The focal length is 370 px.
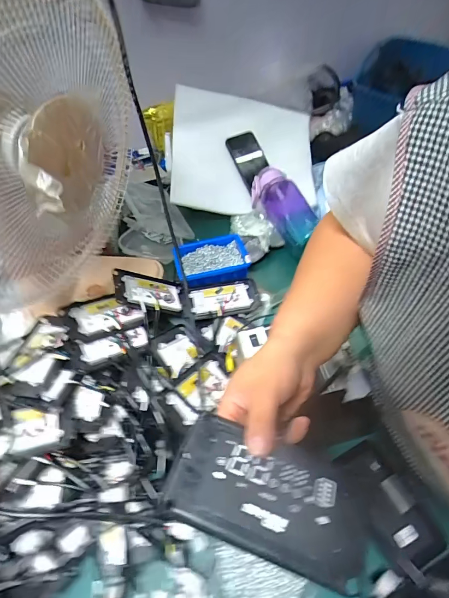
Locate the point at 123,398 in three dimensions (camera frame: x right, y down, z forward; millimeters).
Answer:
(-158, 157, 583)

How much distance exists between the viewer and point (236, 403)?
0.34m

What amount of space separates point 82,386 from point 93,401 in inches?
1.24

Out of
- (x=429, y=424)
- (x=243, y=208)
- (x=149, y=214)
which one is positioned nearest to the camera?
(x=429, y=424)

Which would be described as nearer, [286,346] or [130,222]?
[286,346]

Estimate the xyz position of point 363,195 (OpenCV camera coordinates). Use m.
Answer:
(0.131, -0.097, 0.349)

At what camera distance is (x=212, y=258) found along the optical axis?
0.79 m

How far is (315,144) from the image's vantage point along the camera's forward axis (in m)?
1.03

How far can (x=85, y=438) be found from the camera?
0.56 metres

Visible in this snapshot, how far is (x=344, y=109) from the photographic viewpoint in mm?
1096

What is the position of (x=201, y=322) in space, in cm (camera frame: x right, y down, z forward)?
(-4.5, 4.5, 72.0)

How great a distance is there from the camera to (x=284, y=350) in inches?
13.80

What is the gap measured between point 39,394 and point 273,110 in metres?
0.86

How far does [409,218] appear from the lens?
0.27m

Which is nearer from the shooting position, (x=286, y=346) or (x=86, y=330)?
(x=286, y=346)

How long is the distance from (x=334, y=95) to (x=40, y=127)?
0.99 metres

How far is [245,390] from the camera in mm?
337

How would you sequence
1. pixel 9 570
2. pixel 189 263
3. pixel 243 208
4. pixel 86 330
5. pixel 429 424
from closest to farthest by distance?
pixel 429 424 < pixel 9 570 < pixel 86 330 < pixel 189 263 < pixel 243 208

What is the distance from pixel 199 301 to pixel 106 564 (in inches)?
17.43

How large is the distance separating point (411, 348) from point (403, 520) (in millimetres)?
321

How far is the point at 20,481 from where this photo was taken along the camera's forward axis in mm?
502

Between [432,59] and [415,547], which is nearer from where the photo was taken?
[415,547]

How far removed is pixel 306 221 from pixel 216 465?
0.67 m
